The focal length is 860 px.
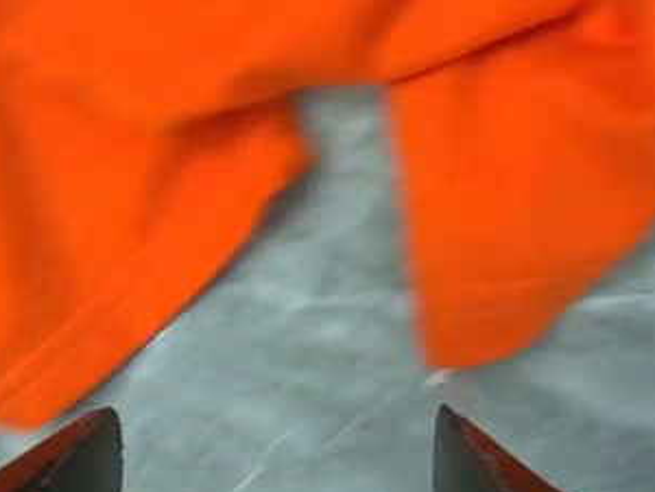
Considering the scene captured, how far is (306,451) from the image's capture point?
0.23 metres

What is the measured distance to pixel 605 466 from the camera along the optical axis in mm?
218

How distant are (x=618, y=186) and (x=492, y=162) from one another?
0.03 metres

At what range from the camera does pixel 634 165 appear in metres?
0.19

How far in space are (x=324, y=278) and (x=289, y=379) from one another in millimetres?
29

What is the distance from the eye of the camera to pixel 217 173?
0.22m

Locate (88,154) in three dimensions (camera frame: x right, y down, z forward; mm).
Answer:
(-62, -23, 223)

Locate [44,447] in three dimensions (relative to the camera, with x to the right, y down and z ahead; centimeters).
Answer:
(-4.1, 2.9, 12.1)

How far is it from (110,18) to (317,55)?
5.3 cm

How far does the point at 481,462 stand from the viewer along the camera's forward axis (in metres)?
0.11

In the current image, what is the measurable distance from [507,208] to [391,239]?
0.03m

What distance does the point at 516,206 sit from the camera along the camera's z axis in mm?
199

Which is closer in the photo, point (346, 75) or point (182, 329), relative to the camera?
point (346, 75)

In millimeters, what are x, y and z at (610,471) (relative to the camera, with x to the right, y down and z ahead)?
(73, 58, 218)

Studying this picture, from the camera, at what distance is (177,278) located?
0.23m

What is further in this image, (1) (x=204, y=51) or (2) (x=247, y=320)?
(2) (x=247, y=320)

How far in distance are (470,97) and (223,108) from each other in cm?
5.7

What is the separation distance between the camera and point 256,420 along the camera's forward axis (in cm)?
23.1

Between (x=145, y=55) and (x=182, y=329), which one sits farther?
(x=182, y=329)

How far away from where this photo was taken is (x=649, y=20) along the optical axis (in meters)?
0.19

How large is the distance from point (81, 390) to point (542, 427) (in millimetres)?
123
